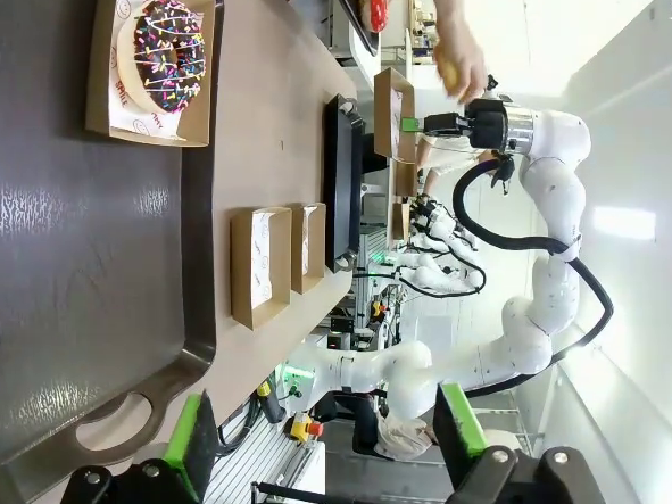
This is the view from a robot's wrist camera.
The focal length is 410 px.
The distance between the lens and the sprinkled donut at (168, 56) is 265 millimeters.
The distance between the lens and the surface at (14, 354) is 194 millimeters.
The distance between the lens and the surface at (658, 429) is 1748 millimeters.
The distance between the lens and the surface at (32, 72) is 192 millimeters.
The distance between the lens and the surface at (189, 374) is 369 millimeters.
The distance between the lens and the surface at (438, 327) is 2803 millimeters.
